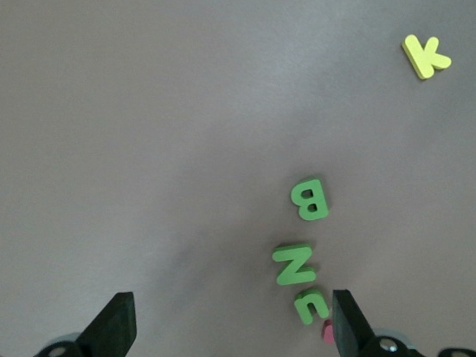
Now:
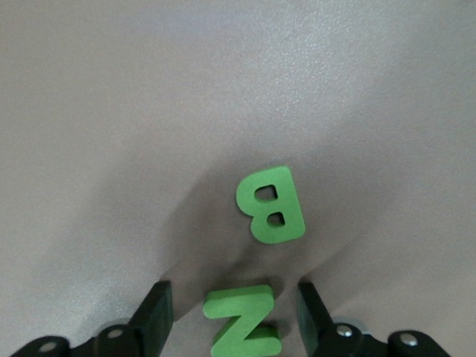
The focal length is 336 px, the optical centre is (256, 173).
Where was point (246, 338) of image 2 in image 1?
[296, 272]
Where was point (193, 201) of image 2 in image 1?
[266, 198]
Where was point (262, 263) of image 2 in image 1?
[304, 231]
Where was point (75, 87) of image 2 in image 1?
[202, 137]
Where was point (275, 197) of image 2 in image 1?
[312, 196]
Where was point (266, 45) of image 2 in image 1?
[306, 114]
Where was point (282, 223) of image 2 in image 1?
[315, 210]
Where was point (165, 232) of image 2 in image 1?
[251, 215]
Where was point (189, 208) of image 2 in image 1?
[264, 202]
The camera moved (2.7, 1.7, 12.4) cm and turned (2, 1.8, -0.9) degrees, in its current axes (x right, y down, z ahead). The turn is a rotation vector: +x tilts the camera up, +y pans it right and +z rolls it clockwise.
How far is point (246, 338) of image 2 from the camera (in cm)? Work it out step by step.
Same point in image 1: (296, 272)
Lens distortion: small
Without the rotation = (296, 272) rotated by (-2, -1.8, 0.9) degrees = (284, 285)
Shift in y = 285 - 338 = -53 px
Pixels from centre = 285 - 173 = 112 px
Depth = (focal length * move down - pixels from centre * move ahead) / shift = (336 * 1.7 - 112 * 12.4) / (-53) = (571.2 - 1388.8) / (-53) = -817.6 / (-53) = 15.4 cm
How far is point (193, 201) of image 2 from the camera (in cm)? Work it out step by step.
Same point in image 1: (266, 198)
Lens distortion: small
Without the rotation = (266, 198) rotated by (-2, -1.8, 0.9) degrees = (255, 210)
Shift in x = 255 - 193 = 62 px
Pixels from centre = 255 - 256 = -1 px
Depth = (focal length * move right - pixels from centre * move ahead) / shift = (336 * 2.7 - (-1) * 12.4) / 62 = (907.2 - (-12.4)) / 62 = 919.6 / 62 = 14.8 cm
